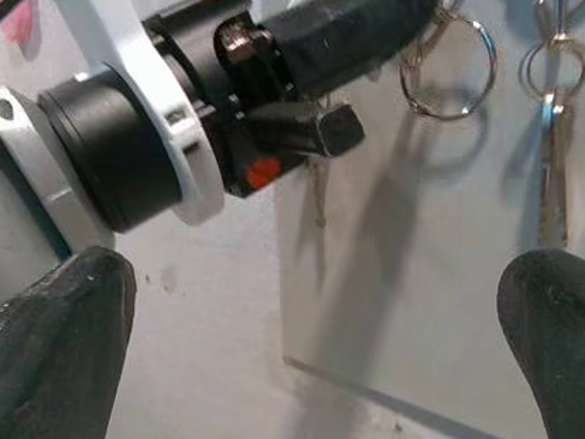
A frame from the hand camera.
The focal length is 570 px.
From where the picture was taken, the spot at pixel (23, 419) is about 5.9 cm away.
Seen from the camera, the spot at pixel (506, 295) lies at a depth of 10.1 cm.
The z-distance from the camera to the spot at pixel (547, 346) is 8.6 cm.
